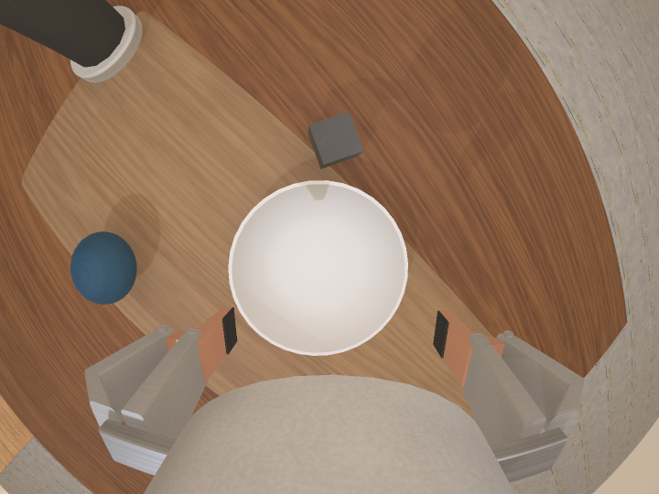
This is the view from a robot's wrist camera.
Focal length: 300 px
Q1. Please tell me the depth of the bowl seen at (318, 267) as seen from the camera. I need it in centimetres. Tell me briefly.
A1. Roughly 27.1 cm from the viewpoint.

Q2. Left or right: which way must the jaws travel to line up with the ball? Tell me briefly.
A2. For the ball, it's left.

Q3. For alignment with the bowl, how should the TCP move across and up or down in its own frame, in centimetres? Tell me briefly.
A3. Shift 1.6 cm left and 0.4 cm up.

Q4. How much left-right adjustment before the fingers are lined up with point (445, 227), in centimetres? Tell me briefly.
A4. For point (445, 227): 10.7 cm right.

